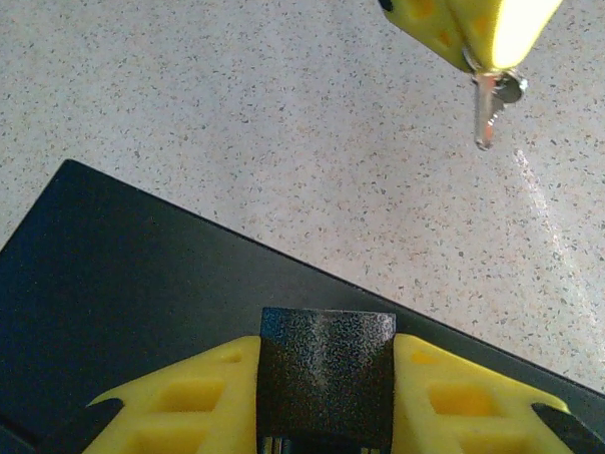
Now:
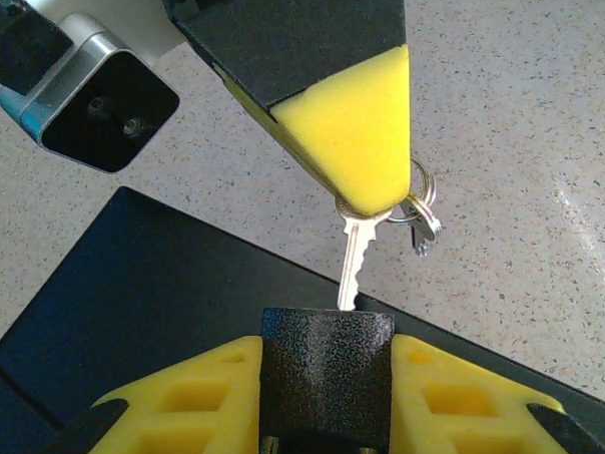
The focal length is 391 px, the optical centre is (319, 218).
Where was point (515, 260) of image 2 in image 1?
[474, 218]
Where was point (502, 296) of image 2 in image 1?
[461, 253]
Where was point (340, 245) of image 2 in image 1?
[303, 203]
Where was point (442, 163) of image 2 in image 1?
[406, 119]
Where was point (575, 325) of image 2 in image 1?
[526, 279]
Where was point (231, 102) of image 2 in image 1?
[179, 45]
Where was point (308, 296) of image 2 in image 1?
[286, 289]
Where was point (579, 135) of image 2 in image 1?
[540, 93]
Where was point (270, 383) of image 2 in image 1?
on the gripper
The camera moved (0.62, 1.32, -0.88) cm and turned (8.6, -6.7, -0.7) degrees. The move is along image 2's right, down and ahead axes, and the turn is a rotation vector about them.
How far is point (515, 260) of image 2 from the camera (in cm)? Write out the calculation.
Same point in image 1: (474, 218)
Lens distortion: small
With the camera's turn undone = (474, 218) rotated by (-8.6, 6.7, 0.7) degrees = (532, 281)
Shift in y = 281 - 260 = 21 px
Pixels from centre = 281 - 218 = 63 px
Depth = (focal length · move down - pixels from centre · move ahead) / shift = (391 · 1.32 - 63 · (-0.88)) / 21 = (516.12 - (-55.44)) / 21 = 571.56 / 21 = 27.2 cm
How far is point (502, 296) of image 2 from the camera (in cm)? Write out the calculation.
Same point in image 1: (461, 253)
Lens distortion: small
With the camera's turn undone = (461, 253) rotated by (-8.6, 6.7, 0.7) degrees = (519, 319)
Shift in y = 319 - 296 = 23 px
Pixels from centre = 319 - 218 = 101 px
Depth = (focal length · move down - pixels from centre · move ahead) / shift = (391 · 1.32 - 101 · (-0.88)) / 23 = (516.12 - (-88.88)) / 23 = 605 / 23 = 26.3 cm
